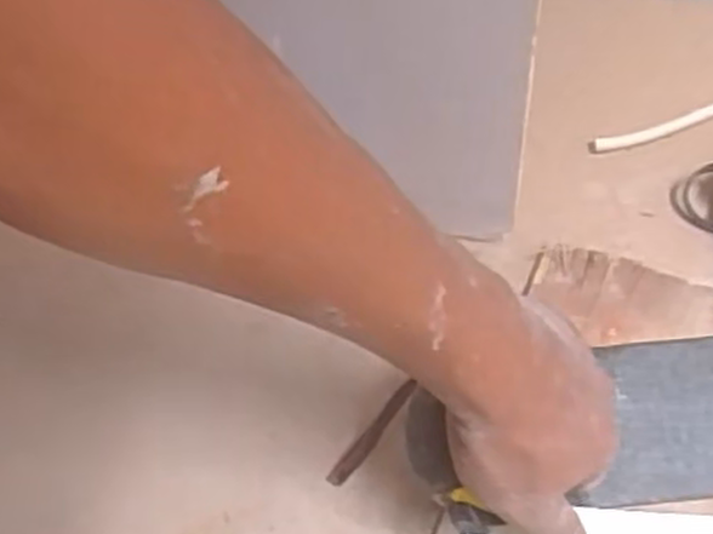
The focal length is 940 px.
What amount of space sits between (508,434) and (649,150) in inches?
11.36

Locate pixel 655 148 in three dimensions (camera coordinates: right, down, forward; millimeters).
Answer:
(188, -75, 577)

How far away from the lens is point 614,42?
619mm

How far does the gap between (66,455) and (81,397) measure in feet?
0.112

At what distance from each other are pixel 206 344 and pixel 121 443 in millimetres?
72

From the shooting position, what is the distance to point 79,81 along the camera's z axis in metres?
0.237

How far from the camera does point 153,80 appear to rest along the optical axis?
0.795ft

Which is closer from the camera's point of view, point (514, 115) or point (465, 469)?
point (465, 469)

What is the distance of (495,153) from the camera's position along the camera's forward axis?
0.506m

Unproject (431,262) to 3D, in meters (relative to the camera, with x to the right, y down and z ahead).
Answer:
(0.025, -0.002, 0.316)

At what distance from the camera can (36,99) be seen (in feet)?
0.776

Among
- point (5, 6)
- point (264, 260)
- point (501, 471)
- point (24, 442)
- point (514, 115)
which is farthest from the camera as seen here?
point (24, 442)

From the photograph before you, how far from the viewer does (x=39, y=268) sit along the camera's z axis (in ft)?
1.901

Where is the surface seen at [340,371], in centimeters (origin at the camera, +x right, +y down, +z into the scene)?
(-0.9, 5.9, 53.3)

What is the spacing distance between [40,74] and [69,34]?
0.012m

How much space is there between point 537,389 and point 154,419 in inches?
10.20

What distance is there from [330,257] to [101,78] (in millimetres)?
87

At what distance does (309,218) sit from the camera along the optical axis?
28.4cm

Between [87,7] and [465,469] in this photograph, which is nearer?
[87,7]

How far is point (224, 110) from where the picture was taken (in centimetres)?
25.7

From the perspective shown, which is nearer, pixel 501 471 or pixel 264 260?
pixel 264 260

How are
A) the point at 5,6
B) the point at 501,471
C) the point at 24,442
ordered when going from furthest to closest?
the point at 24,442 → the point at 501,471 → the point at 5,6

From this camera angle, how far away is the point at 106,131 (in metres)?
0.245
